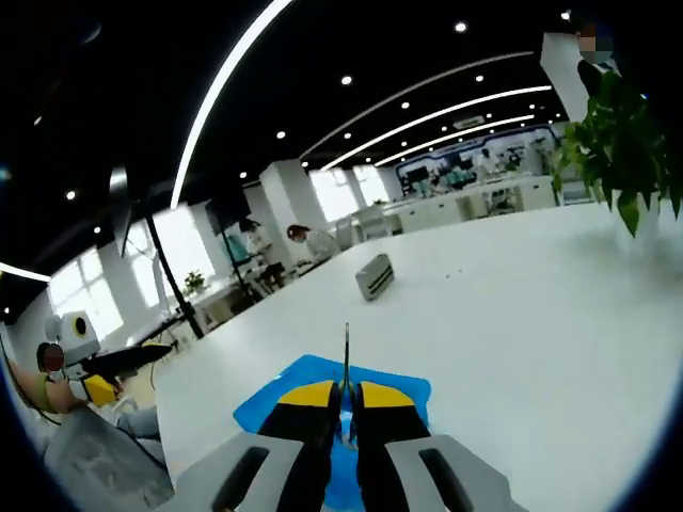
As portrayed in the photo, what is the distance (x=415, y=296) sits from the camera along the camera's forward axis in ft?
1.385

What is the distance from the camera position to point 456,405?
0.554ft

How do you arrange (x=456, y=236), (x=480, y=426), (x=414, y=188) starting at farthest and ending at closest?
(x=414, y=188) → (x=456, y=236) → (x=480, y=426)

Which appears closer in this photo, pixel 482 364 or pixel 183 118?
pixel 482 364

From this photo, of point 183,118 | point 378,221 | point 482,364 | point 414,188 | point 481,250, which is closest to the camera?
point 482,364

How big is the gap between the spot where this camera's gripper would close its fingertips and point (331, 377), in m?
0.122

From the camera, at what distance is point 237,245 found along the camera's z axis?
1.772 m

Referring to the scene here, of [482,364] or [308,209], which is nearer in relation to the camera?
[482,364]

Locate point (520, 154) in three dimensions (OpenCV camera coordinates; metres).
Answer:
(4.036, -2.766, 3.428)

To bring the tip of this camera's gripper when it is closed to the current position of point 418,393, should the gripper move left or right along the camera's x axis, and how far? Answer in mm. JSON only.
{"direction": "right", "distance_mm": 55}

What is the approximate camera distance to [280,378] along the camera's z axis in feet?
0.767

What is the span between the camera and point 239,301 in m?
2.616

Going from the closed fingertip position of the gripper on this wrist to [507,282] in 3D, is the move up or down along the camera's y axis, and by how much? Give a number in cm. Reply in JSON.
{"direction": "up", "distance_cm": 4.8}

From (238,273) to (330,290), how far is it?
1392 mm

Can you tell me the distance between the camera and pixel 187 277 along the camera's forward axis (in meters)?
2.567

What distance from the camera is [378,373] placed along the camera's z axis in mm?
187

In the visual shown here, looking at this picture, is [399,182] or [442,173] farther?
[399,182]

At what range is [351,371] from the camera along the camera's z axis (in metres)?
0.209

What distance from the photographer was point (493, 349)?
0.210 m

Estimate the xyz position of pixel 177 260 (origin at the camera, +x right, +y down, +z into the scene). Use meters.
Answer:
(-3.053, -0.251, 3.315)

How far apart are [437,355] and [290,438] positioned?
0.238 metres

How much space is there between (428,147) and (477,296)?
5.802 meters

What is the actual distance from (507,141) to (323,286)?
5.636 m

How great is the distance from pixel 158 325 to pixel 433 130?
6007mm

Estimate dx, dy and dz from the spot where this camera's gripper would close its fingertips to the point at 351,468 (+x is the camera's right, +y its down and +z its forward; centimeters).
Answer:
(0.2, 10.4, 1.4)

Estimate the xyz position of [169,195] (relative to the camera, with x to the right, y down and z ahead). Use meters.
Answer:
(-3.131, -1.410, 2.952)

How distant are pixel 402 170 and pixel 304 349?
5750mm
